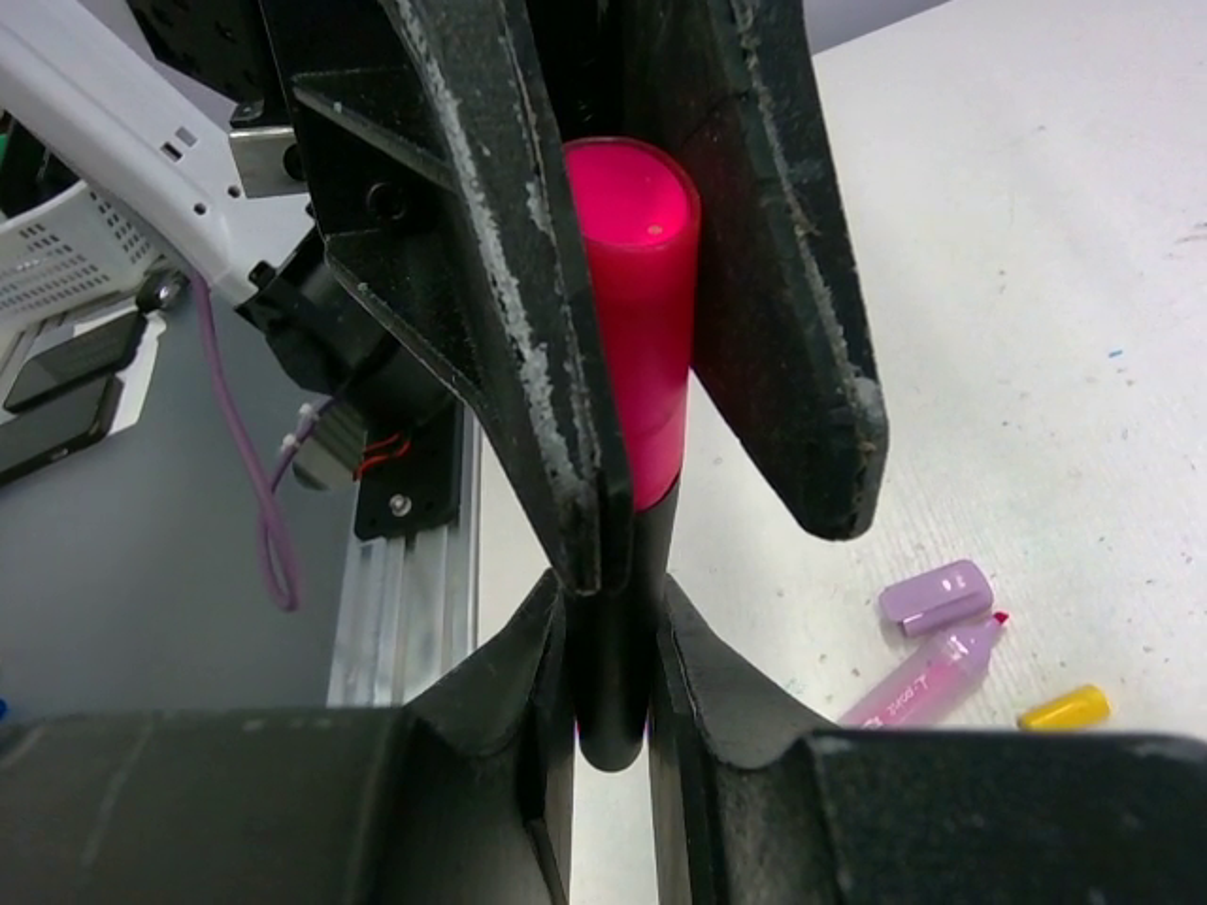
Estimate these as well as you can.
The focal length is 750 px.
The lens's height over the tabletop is 13.1 in.
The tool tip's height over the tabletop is 8.1 in.
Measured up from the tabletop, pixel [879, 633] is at 0.0 in.
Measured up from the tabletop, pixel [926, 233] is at 0.0 in.
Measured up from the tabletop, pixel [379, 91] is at 11.7 in.
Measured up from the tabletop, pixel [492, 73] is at 12.2 in.
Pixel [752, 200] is 11.7 in above the tabletop.
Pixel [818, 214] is 11.6 in above the tabletop.
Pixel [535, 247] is 11.9 in above the tabletop.
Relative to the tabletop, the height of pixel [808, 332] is 11.5 in.
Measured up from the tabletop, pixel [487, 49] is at 12.2 in.
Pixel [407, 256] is 11.0 in above the tabletop.
